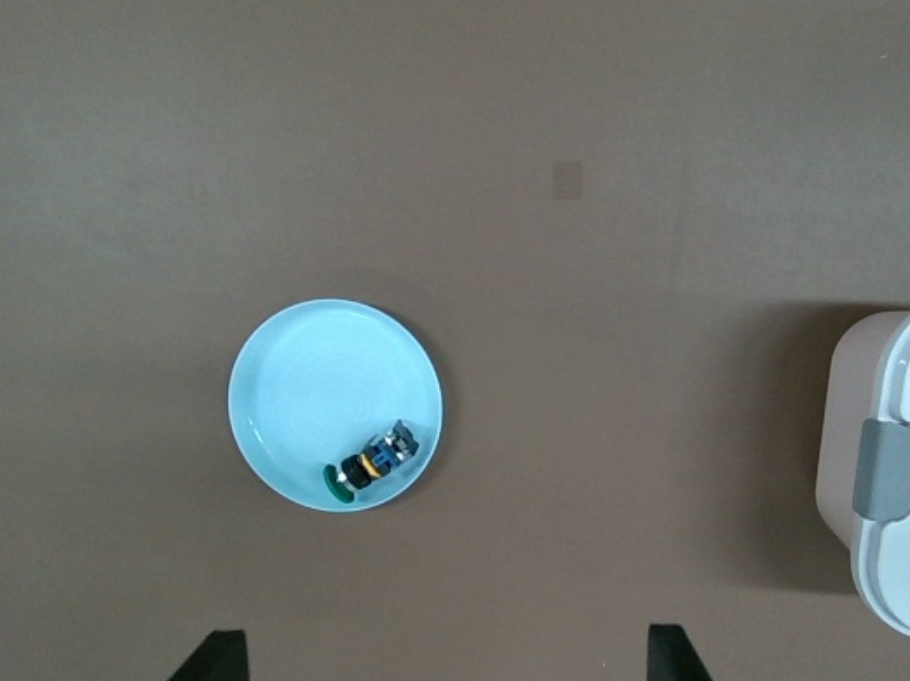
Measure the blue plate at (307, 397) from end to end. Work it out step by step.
Actual size ≈ 18.8 cm
Edges: (229, 406), (443, 406)
Apparent size = 443 - 229 = 214 px
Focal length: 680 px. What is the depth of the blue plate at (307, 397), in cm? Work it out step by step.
Depth = focal length · actual size / apparent size = 680 · 18.8 / 214 = 59.7 cm
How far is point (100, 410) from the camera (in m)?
0.614
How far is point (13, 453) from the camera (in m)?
0.624
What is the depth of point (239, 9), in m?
0.552
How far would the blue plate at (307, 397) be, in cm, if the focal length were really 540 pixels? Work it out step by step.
Depth = focal length · actual size / apparent size = 540 · 18.8 / 214 = 47.4 cm
